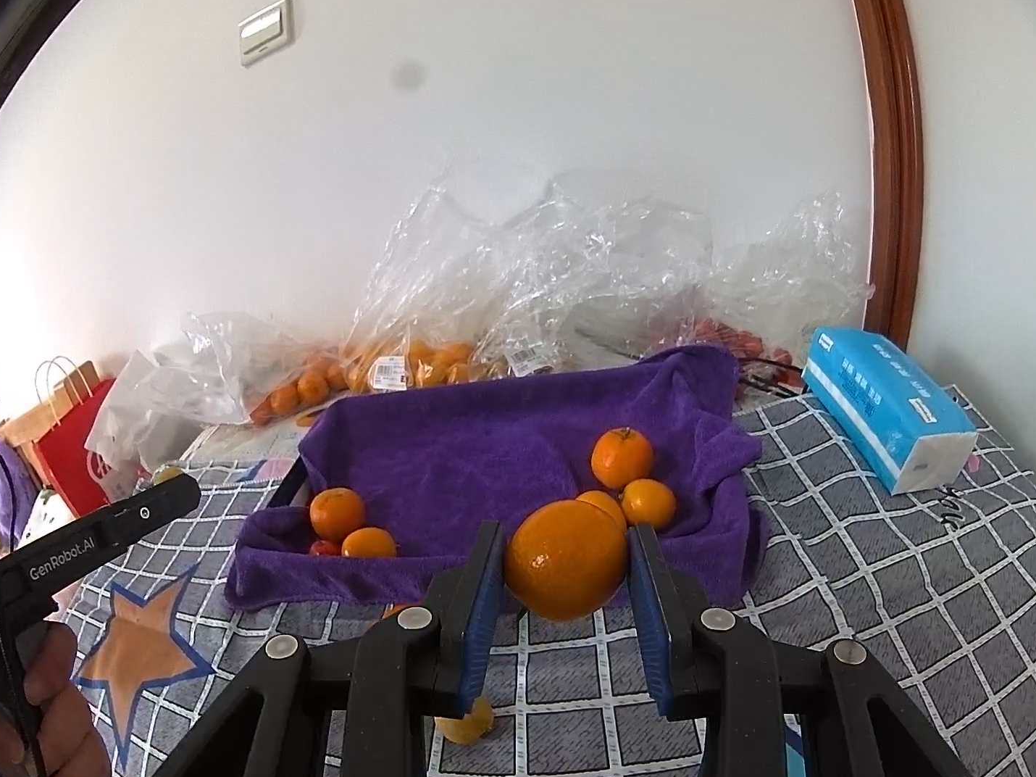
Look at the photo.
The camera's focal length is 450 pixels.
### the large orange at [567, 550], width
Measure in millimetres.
31 millimeters

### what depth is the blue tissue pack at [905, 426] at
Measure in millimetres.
236 millimeters

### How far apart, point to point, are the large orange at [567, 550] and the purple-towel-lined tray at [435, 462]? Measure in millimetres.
275 millimeters

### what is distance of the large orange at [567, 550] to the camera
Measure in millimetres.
102 millimeters

